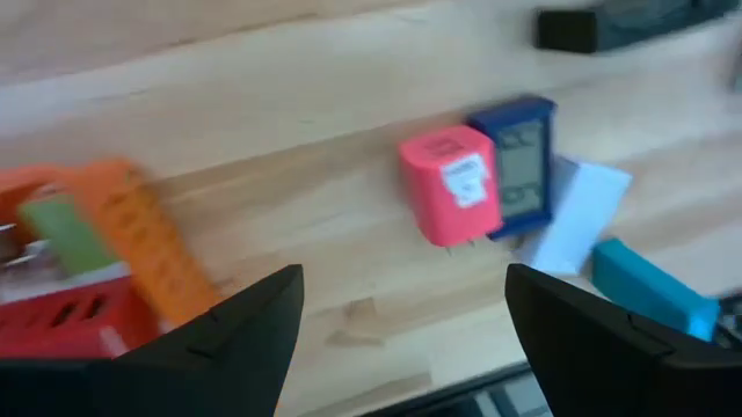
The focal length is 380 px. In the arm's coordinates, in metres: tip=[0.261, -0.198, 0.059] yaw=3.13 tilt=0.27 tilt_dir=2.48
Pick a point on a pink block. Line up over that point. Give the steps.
Pink block: pixel (450, 185)
Spot straight below the gripper: (365, 184)
Gap right in the image ≈ 0.027 m
Gap up in the image ≈ 0.009 m
Image right, in the arm's axes = (cos(yaw), sin(yaw)) = (cos(3.13), sin(3.13)) = (-1.000, 0.012)
Image up, in the arm's axes = (-sin(yaw), cos(yaw)) = (-0.012, -1.000)
Move = gap right * image right + gap up * image up = 0.027 * (-1.000, 0.012) + 0.009 * (-0.012, -1.000) = (-0.027, -0.009) m
Goal = tip + move = (0.261, -0.198) + (-0.027, -0.009) = (0.234, -0.207) m
Distance to move = sqrt((-0.027)^2 + (-0.009)^2) = 0.028 m
Lined up before the move (within 0.02 m)? 0.028 >= 0.02, so no
